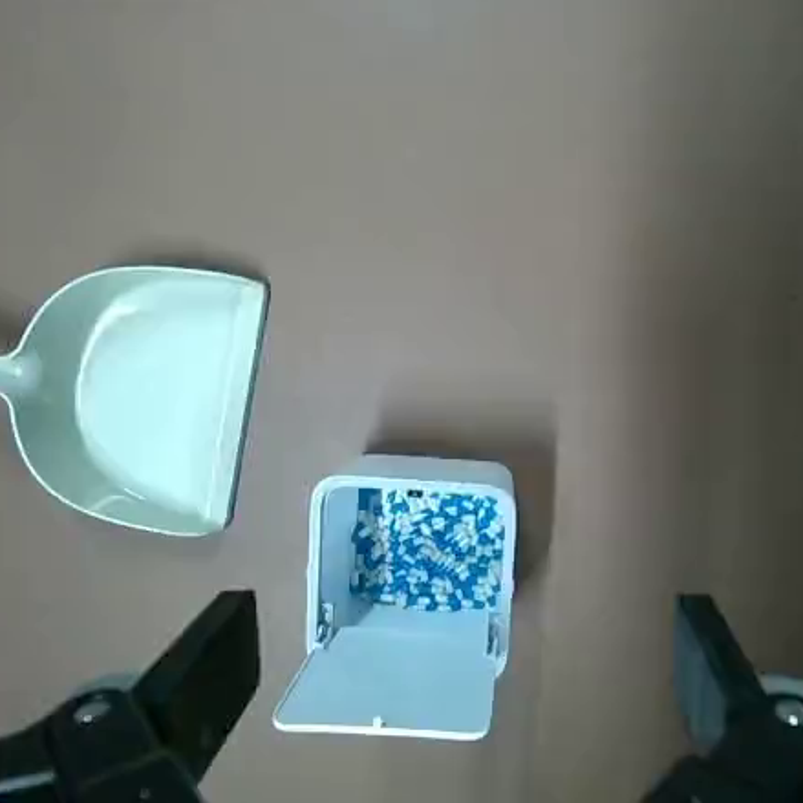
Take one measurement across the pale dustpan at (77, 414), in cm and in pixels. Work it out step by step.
Physical size: about 20.4 cm
Opposite edges: (63, 499), (103, 270)
Size in pixels = sqrt((103 - 63)^2 + (499 - 270)^2) = 232 px
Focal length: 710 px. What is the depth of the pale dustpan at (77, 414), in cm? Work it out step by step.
Depth = focal length * physical size / size in pixels = 710 * 20.4 / 232 = 62.4 cm
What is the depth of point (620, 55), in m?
0.606
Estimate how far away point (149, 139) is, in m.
0.617
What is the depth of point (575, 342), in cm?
62.1
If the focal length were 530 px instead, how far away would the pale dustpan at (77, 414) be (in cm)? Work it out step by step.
Depth = focal length * physical size / size in pixels = 530 * 20.4 / 232 = 46.6 cm
